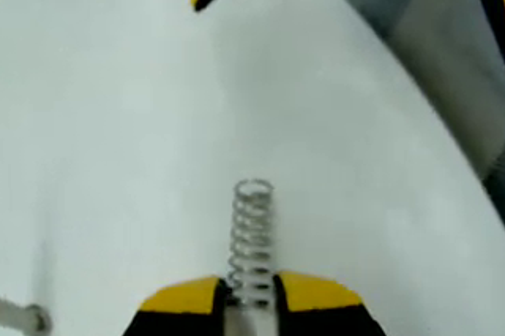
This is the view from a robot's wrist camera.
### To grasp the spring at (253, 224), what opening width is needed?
1.7 cm

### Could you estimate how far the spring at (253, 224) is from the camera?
12.9 cm

